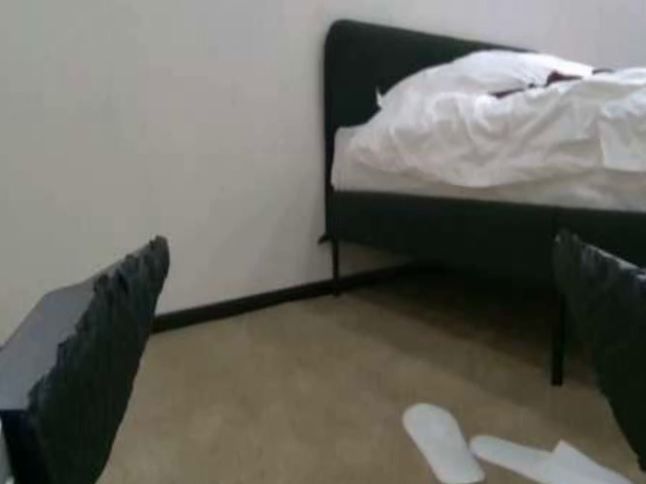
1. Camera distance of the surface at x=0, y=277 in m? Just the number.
1.37
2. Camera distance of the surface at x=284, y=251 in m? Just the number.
1.88
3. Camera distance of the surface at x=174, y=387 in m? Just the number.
1.24
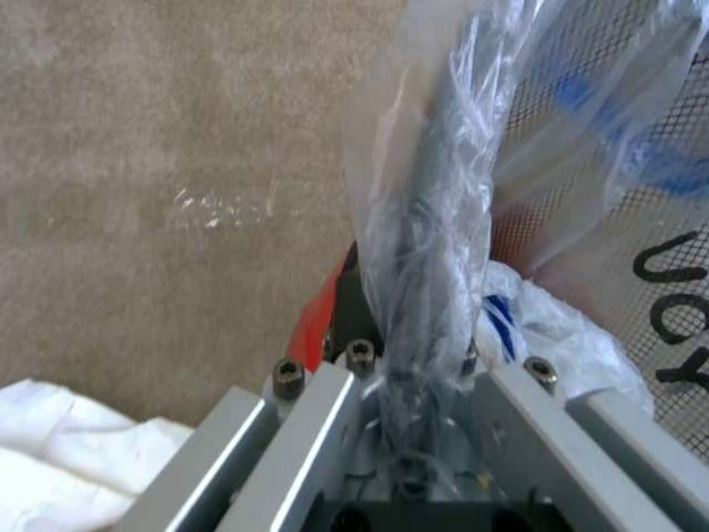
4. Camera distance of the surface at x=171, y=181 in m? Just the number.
0.48
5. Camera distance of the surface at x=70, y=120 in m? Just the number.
0.46
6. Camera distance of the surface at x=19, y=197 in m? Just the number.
0.42
